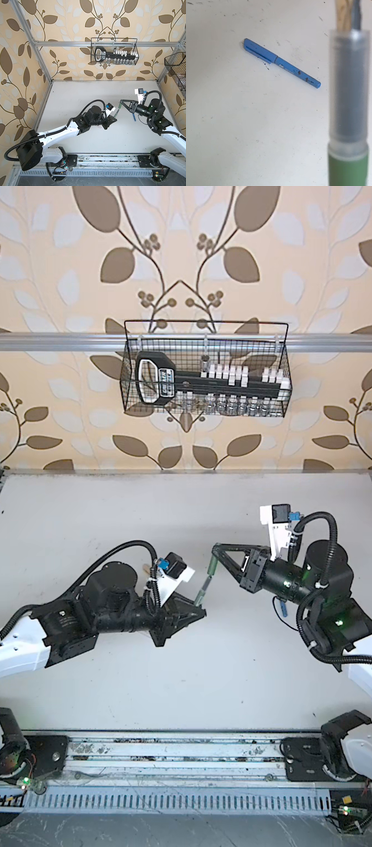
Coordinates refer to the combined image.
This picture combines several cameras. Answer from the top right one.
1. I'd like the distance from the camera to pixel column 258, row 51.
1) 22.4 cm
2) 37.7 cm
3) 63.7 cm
2) 37.7 cm
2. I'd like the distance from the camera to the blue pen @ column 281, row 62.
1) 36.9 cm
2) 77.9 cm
1) 36.9 cm
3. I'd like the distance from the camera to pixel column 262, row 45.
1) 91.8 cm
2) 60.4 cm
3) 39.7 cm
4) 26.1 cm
3) 39.7 cm
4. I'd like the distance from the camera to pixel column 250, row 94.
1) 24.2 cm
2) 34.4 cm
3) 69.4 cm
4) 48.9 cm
2) 34.4 cm
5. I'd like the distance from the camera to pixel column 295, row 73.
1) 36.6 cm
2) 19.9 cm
1) 36.6 cm
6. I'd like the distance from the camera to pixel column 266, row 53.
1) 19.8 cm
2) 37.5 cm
2) 37.5 cm
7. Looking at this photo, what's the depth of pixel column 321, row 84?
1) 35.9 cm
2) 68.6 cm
1) 35.9 cm
